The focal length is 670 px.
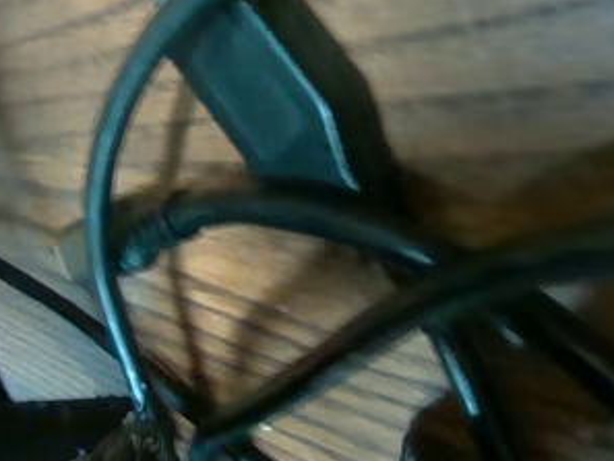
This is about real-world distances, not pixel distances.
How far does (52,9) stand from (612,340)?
0.093m

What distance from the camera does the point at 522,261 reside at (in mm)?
69

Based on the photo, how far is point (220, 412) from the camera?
4.57 inches

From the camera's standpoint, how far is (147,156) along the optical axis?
0.106 metres

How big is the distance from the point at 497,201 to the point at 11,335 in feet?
0.479

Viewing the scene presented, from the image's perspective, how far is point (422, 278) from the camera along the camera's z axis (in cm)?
7.6

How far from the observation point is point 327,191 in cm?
8.0

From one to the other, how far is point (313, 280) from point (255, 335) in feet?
0.065

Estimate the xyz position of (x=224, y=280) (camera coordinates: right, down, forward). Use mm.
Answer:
(-13, 8, 108)

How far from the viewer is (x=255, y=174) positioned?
0.285 feet

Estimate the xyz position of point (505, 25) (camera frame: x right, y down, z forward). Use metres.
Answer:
(0.019, -0.020, 0.064)

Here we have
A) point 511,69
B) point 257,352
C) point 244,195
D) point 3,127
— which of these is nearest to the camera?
point 511,69

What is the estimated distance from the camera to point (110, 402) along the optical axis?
13.0 centimetres

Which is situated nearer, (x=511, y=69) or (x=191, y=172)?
(x=511, y=69)

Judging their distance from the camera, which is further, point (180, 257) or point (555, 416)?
point (180, 257)

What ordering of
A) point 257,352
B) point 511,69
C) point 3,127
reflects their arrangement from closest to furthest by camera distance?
point 511,69 < point 257,352 < point 3,127

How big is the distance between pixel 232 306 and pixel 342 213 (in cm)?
3.9

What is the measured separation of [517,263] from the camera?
0.226ft

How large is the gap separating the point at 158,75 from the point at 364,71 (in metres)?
0.035

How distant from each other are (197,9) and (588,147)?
45 millimetres

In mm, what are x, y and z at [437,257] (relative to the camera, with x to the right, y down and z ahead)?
(14, 3, 75)

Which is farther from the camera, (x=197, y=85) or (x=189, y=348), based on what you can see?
(x=189, y=348)

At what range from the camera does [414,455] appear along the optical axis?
8.6 centimetres
